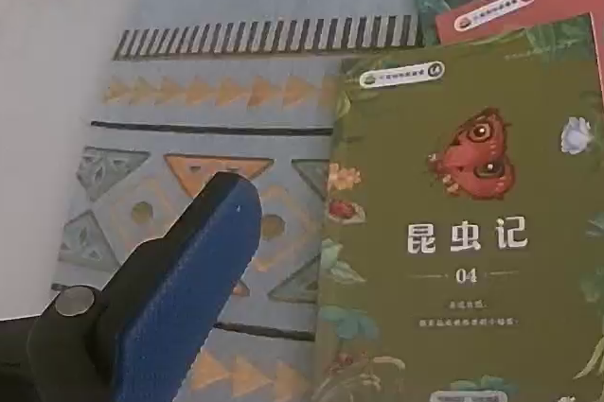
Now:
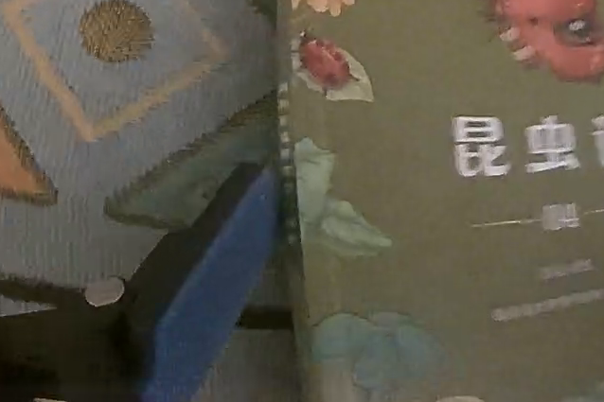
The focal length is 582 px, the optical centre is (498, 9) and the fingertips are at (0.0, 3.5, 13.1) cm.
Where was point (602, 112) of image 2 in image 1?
[501, 216]
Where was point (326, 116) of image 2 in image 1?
[339, 230]
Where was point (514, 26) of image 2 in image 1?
[448, 174]
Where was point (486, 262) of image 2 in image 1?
[416, 294]
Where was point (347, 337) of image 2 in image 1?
[335, 314]
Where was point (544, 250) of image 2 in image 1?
[453, 292]
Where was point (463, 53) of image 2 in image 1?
[416, 192]
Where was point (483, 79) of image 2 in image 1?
[426, 205]
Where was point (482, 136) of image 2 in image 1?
[422, 233]
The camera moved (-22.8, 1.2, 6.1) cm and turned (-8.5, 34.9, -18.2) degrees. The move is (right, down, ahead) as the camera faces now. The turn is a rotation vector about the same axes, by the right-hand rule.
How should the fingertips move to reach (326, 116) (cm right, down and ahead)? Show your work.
Match in image 1: (339, 230)
Lens distortion: too large to triangulate
Estimated depth ≈ 13.3 cm
Right of the camera ≈ -4.1 cm
Down from the camera ≈ 2.6 cm
From the fingertips = (right, down, depth) − fingertips = (-4.1, 2.6, 13.3) − (0.0, 3.5, 13.1) = (-4.1, -0.9, 0.2) cm
Between the fingers? maybe
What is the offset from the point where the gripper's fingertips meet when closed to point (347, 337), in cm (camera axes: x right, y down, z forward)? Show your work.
Match in image 1: (335, 314)
Lens distortion: too large to triangulate
Estimated depth ≈ 11.2 cm
Right of the camera ≈ -3.4 cm
Down from the camera ≈ 7.3 cm
From the fingertips = (right, down, depth) − fingertips = (-3.4, 7.3, 11.2) − (0.0, 3.5, 13.1) = (-3.4, 3.8, -1.9) cm
Between the fingers? no
